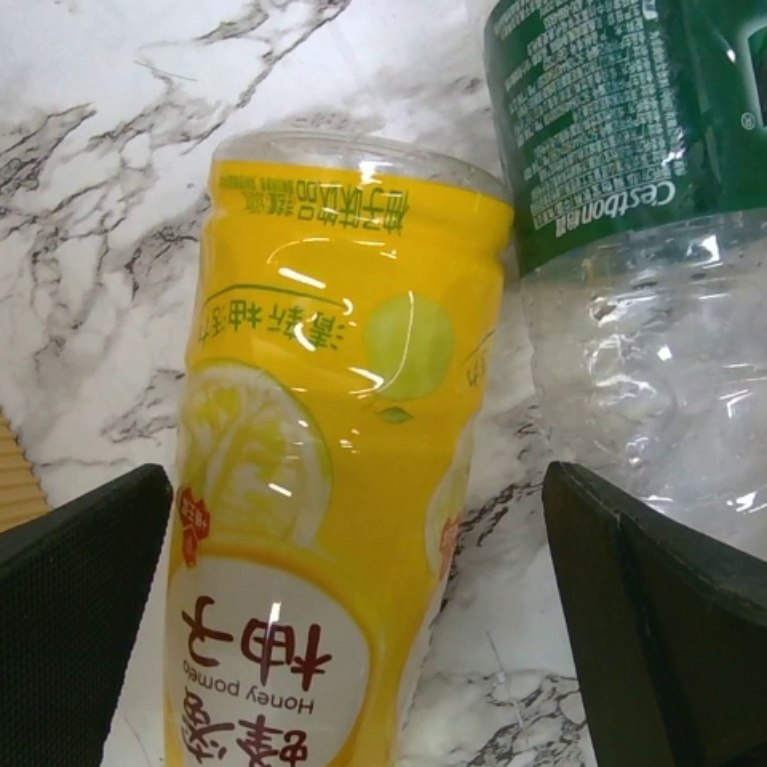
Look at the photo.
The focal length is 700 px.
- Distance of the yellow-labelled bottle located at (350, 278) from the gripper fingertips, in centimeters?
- 4.4 cm
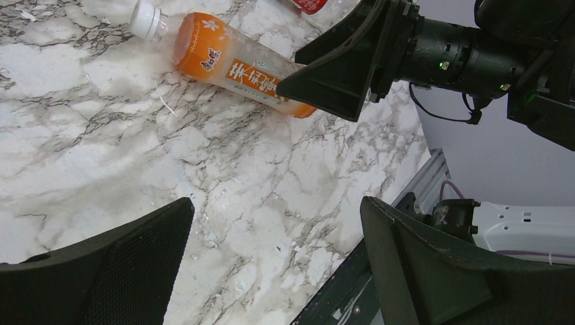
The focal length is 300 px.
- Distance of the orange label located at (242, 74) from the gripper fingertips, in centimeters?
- 19.2 cm
